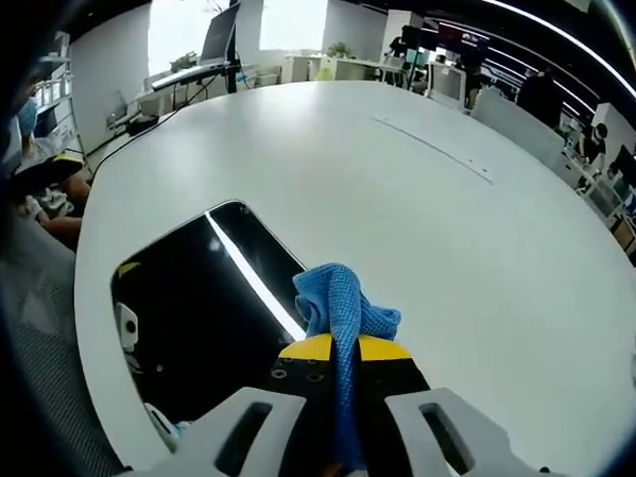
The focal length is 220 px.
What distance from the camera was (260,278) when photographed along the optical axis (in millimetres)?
156

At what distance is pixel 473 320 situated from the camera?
137 millimetres

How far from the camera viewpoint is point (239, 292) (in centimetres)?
14.7

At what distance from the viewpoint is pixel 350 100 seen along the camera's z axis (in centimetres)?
54.8

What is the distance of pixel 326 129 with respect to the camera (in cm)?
36.3

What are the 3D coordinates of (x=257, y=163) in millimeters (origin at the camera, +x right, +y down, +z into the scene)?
(-79, -96, 269)

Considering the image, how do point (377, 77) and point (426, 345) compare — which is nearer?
point (426, 345)

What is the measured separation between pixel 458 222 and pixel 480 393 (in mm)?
180

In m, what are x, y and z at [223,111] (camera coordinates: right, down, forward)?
(-0.236, -0.308, 0.449)

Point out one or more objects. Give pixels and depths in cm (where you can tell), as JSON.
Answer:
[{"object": "mirror", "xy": [193, 307]}, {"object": "seated person", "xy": [39, 190]}, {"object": "cloth", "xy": [340, 307], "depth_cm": 10.7}]

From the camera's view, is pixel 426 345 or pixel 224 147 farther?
pixel 224 147

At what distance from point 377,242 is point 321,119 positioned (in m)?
0.32

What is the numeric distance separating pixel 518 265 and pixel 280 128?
1.348ft

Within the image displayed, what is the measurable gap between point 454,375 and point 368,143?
32.9 centimetres

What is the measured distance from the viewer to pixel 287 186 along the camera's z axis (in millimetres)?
237

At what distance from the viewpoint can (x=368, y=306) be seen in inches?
4.42

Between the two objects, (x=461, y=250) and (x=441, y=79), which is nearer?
(x=461, y=250)

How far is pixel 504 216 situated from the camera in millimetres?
235
